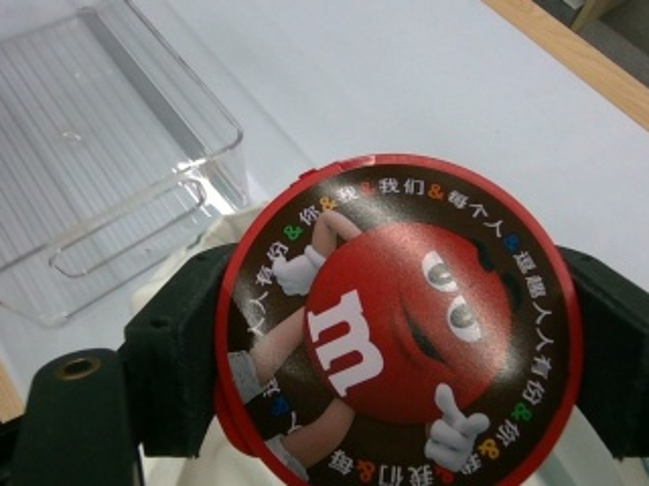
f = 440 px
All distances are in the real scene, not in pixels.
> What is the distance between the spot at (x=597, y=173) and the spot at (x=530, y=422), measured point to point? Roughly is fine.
35 cm
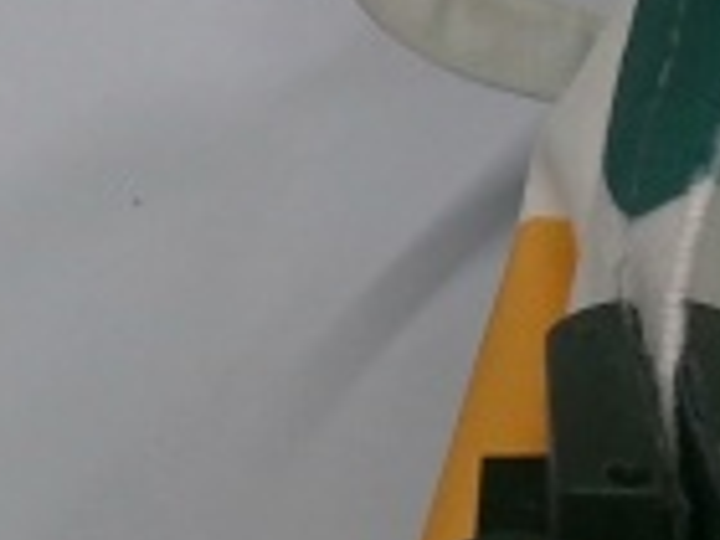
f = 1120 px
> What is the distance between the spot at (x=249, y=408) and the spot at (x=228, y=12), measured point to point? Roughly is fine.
12 cm
